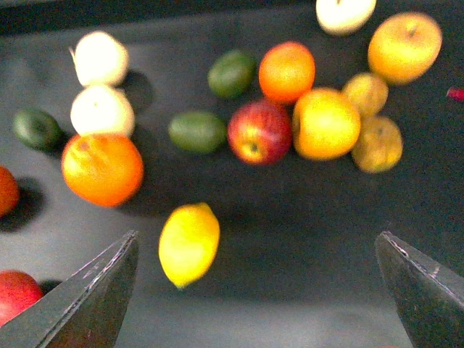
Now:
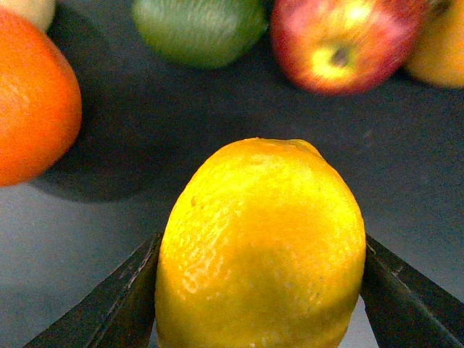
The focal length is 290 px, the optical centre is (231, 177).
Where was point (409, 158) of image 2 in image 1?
[302, 195]
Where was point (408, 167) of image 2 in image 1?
[301, 199]
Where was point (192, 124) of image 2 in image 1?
[194, 179]
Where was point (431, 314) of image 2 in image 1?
on the gripper
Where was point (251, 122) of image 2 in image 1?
[223, 178]
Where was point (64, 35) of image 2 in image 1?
[137, 138]
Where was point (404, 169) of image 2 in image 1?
[299, 200]
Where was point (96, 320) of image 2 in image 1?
on the gripper
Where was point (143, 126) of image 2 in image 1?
[171, 180]
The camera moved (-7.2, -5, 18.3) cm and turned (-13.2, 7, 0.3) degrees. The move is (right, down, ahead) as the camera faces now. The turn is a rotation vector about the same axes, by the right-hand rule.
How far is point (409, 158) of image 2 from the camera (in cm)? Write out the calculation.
Match in image 1: (302, 195)
Lens distortion: small
Corrected for the turn = (302, 195) rotated by (13.2, -7, -0.3) degrees = (266, 128)
Disparity in x = 266 − 409 = -143 px
Pixels from centre = 266 − 231 = 35 px
Depth = (focal length × move right − pixels from centre × move ahead) ÷ disparity = (290 × (-7.2) − 35 × 18.3) ÷ (-143) = (-2088 − 640.5) ÷ (-143) = -2728.5 ÷ (-143) = 19.1 cm
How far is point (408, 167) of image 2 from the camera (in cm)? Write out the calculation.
Match in image 1: (301, 199)
Lens distortion: small
Corrected for the turn = (301, 199) rotated by (13.2, -7, -0.3) degrees = (265, 132)
Disparity in x = 265 − 408 = -143 px
Pixels from centre = 265 − 231 = 34 px
Depth = (focal length × move right − pixels from centre × move ahead) ÷ disparity = (290 × (-7.2) − 34 × 18.3) ÷ (-143) = (-2088 − 622.2) ÷ (-143) = -2710.2 ÷ (-143) = 19.0 cm
